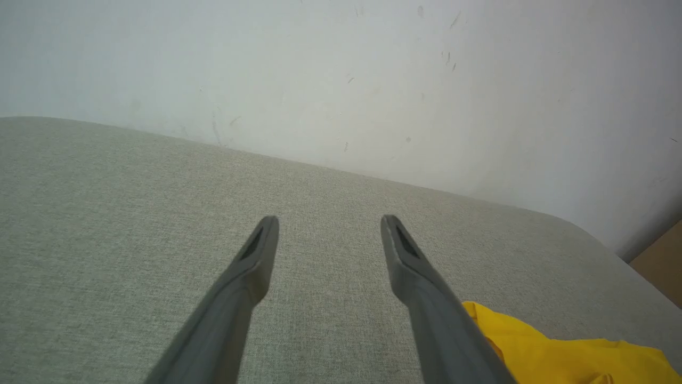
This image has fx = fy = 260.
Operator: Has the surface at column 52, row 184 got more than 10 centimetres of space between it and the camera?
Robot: Yes.
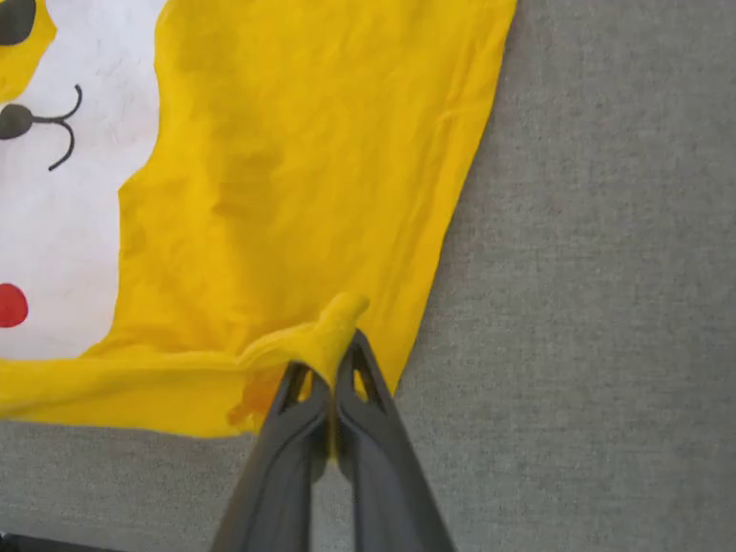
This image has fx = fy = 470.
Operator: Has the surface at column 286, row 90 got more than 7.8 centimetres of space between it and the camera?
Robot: Yes.
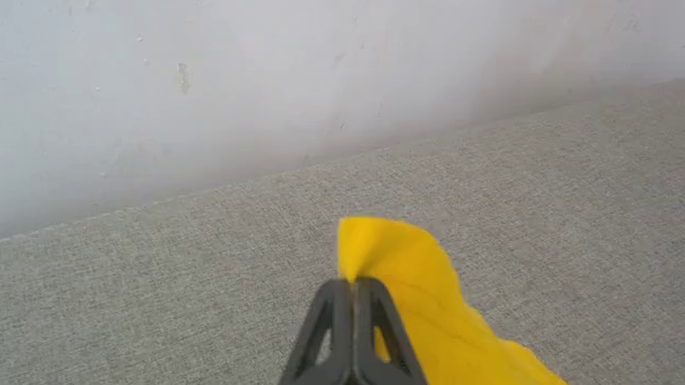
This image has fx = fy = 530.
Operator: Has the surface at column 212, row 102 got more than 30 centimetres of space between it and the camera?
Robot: Yes.
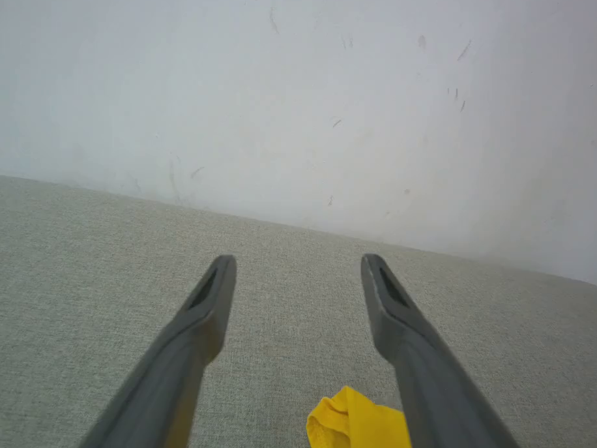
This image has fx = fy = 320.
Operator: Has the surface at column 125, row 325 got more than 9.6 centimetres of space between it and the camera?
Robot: Yes.
